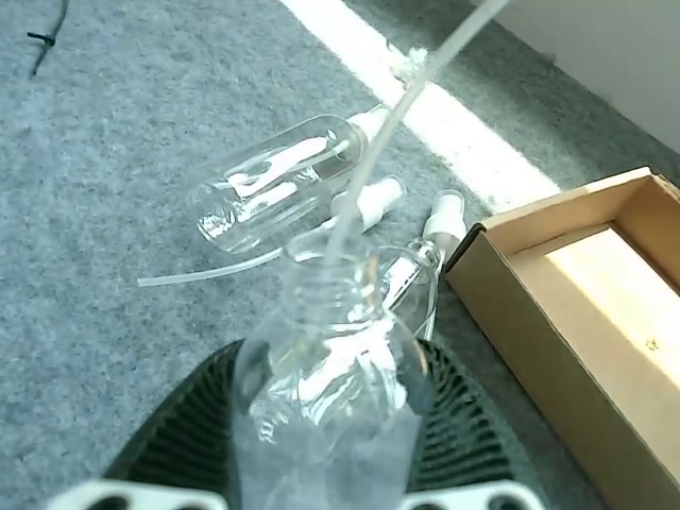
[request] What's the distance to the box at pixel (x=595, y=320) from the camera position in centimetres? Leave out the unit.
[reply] 25.9
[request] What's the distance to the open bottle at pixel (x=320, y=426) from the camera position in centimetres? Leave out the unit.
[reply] 10.1
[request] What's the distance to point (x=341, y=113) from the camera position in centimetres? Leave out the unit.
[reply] 31.3
